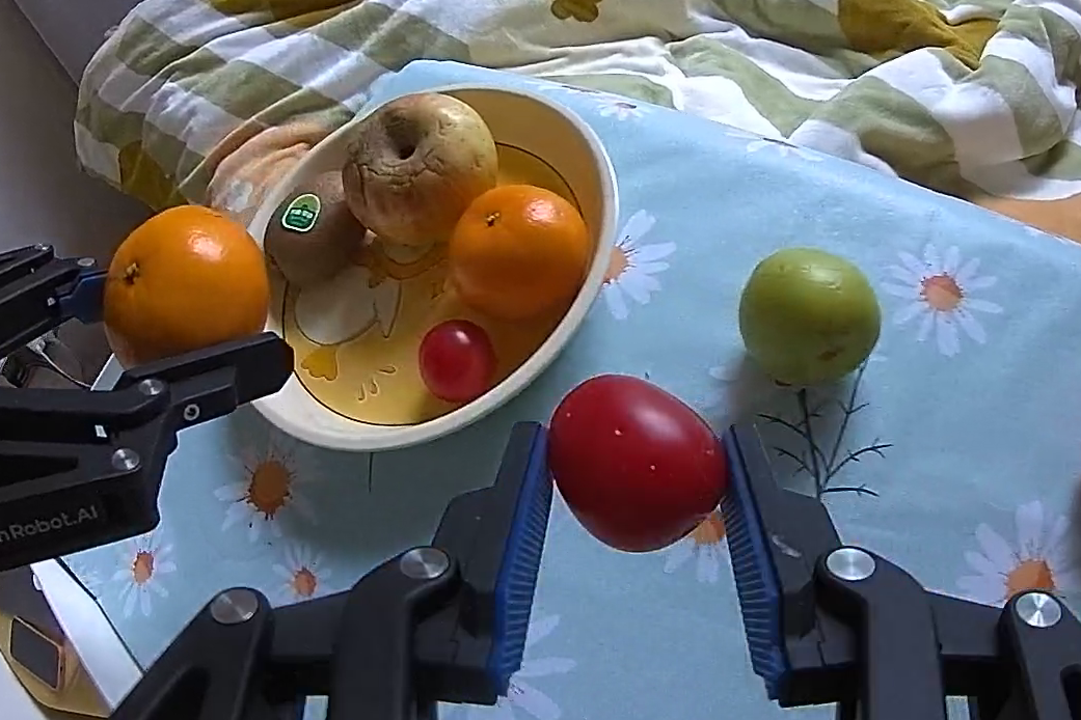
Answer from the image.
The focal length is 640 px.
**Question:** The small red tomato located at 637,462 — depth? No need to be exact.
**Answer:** 105 millimetres

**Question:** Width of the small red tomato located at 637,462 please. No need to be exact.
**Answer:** 33 millimetres

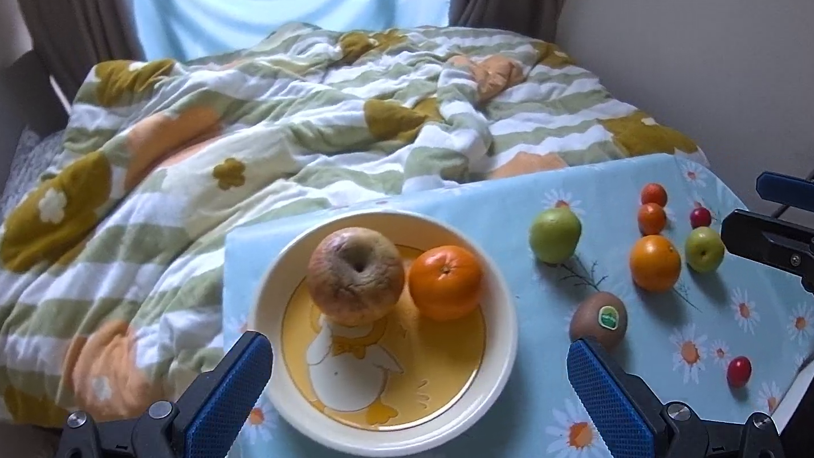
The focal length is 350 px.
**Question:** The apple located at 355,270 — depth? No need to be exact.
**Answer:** 238 millimetres

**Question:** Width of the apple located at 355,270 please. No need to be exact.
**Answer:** 69 millimetres

